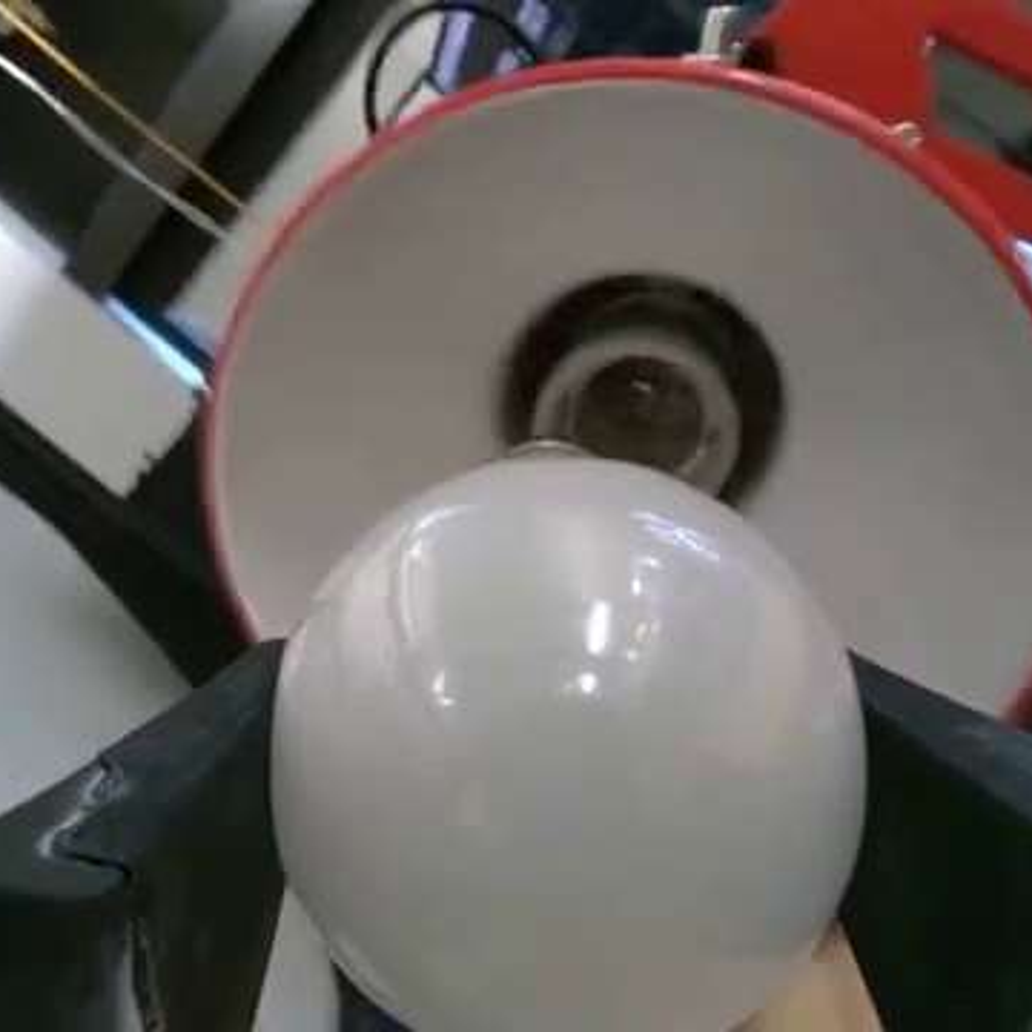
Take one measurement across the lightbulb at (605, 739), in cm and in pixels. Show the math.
Actual size: about 5.2 cm
Opposite edges: (273, 739), (861, 739)
Size in the image = 861 - 273 = 588 px
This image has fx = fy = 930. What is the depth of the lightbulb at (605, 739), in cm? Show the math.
Distance from the camera = focal length * actual size / size in the image = 930 * 5.2 / 588 = 8.2 cm
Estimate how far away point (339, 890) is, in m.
0.078
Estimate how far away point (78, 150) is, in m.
3.251
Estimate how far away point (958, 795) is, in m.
0.071
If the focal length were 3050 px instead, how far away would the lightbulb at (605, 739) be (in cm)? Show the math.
Distance from the camera = focal length * actual size / size in the image = 3050 * 5.2 / 588 = 27.0 cm
